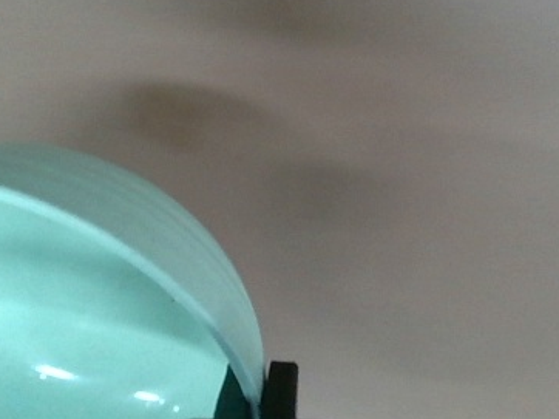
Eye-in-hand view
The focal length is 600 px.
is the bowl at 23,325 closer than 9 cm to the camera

No

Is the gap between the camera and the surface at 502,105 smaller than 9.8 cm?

No

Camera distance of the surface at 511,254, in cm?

27.3

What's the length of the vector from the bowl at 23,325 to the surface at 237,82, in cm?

12.5

